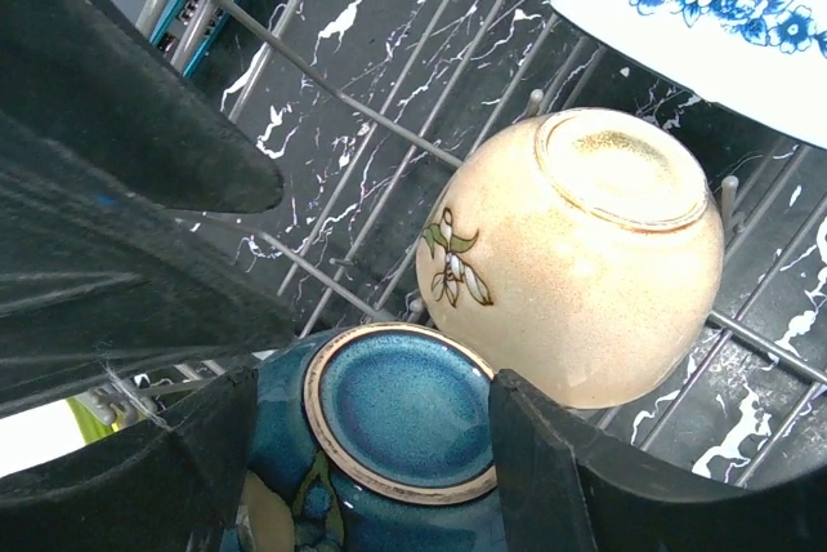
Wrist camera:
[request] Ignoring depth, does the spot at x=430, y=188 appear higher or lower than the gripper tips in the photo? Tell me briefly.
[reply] In the photo, the spot at x=430, y=188 appears higher than the gripper tips.
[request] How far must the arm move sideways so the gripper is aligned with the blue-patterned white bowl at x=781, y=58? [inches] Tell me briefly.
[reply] Should be 4.4 inches to the right.
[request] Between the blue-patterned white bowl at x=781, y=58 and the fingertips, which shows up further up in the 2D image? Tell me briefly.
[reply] The blue-patterned white bowl at x=781, y=58 is further up in the 2D image.
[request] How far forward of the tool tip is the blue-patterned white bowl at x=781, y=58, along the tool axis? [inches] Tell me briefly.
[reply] About 2.6 inches.
